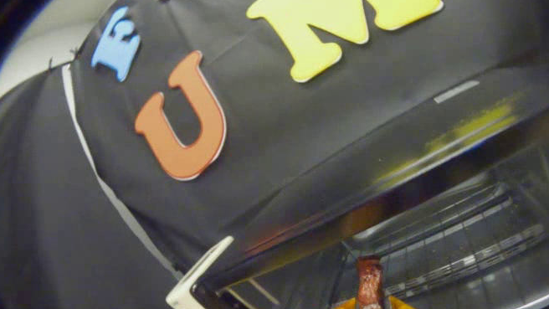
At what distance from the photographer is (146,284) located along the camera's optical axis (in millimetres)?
673

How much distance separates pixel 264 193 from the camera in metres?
0.600

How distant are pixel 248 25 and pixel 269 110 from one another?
24.1 centimetres

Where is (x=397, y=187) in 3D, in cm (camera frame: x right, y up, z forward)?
(5.4, -1.6, 10.9)

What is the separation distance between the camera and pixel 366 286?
4.34 inches

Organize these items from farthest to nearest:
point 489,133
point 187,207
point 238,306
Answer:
point 187,207, point 238,306, point 489,133

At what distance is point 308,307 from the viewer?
245 millimetres

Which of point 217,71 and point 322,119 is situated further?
point 217,71

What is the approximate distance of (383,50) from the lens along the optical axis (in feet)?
1.457

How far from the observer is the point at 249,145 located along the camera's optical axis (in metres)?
0.594

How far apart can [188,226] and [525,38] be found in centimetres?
95.6

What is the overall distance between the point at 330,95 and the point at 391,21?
0.206 m

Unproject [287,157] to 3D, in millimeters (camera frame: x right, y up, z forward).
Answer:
(27, -6, 559)

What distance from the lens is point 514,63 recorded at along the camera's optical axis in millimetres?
330

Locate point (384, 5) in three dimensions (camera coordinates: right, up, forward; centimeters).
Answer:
(17.6, 34.3, 42.4)

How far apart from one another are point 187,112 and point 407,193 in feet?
2.072

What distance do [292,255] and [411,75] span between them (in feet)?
1.423

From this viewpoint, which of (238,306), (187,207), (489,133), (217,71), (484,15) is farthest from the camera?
(187,207)

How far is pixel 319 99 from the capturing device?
51.4cm

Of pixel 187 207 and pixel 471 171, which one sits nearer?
pixel 471 171

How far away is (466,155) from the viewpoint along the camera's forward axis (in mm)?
92

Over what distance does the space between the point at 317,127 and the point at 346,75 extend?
128mm

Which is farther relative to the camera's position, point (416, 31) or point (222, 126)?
point (222, 126)
